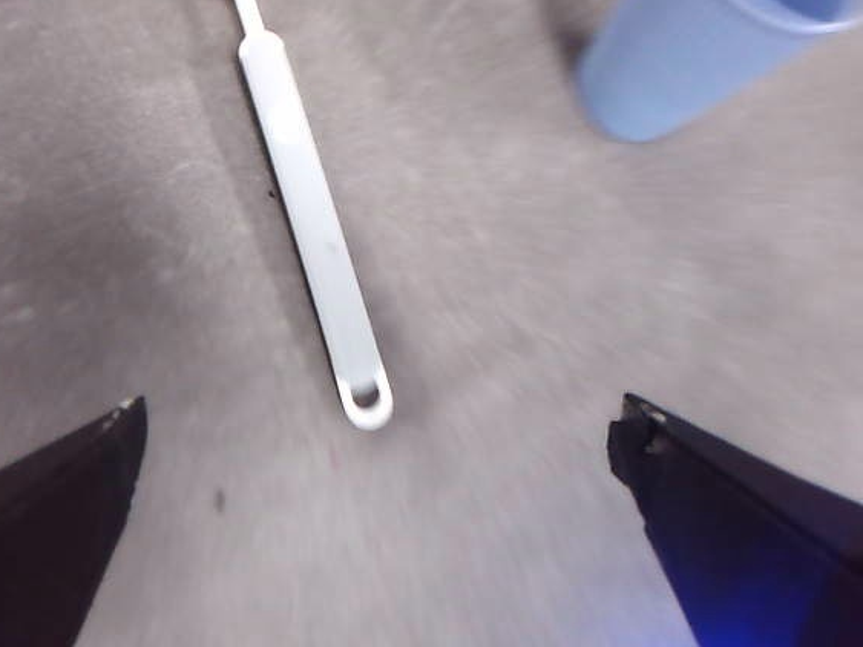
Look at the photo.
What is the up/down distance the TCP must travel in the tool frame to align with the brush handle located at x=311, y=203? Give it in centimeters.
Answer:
0.3cm up
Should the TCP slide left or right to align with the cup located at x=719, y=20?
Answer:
right
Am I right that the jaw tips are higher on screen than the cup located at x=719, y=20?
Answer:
no
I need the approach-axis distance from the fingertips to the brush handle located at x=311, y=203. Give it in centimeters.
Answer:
approx. 15.6cm
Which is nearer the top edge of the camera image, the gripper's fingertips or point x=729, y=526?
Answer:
the gripper's fingertips
